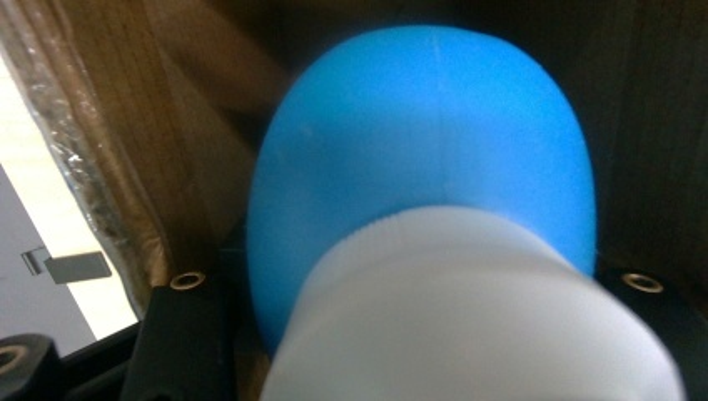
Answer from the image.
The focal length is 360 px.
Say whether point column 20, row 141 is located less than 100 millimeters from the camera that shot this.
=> No
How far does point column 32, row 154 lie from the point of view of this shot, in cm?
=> 23.7 centimeters
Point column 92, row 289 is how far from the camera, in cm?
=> 27.7 centimeters
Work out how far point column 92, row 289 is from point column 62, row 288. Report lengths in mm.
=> 47 millimeters
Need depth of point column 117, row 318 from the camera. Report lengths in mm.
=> 286 millimeters
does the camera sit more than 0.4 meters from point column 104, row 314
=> No
